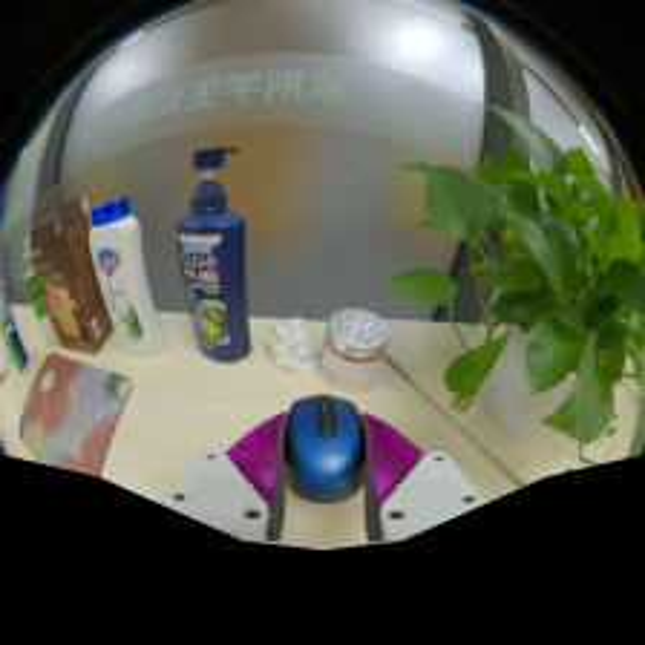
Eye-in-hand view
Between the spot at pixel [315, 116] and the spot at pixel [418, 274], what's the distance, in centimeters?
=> I'd say 29.1 centimeters.
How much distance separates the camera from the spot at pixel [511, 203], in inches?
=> The depth is 4.7 inches.
